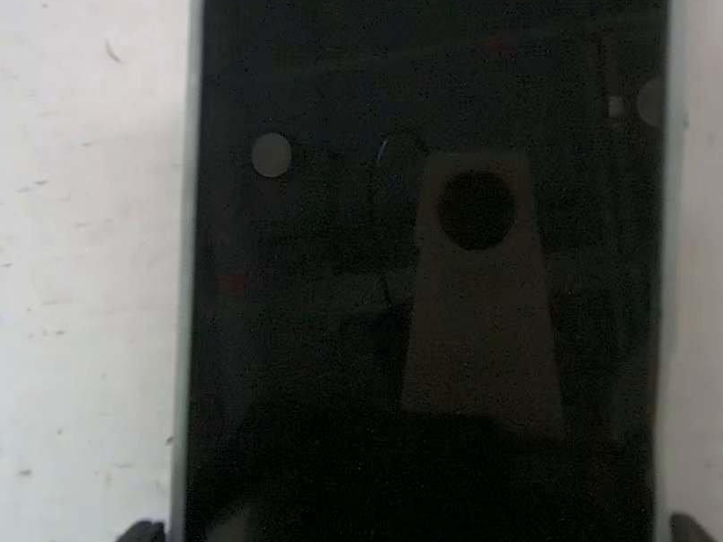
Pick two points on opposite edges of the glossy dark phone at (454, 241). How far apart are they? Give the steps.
Actual size ≈ 7.3 cm
Opposite edges: (191, 234), (662, 247)
Size in pixels = √((662 - 191)² + (247 - 234)²) = 471 px
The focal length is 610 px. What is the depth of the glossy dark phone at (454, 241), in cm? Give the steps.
Distance = focal length · actual size / size in pixels = 610 · 7.3 / 471 = 9.5 cm
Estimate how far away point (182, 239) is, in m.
0.103
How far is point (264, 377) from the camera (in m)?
0.093
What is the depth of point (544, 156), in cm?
9.3
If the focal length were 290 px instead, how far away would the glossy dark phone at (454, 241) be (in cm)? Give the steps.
Distance = focal length · actual size / size in pixels = 290 · 7.3 / 471 = 4.5 cm
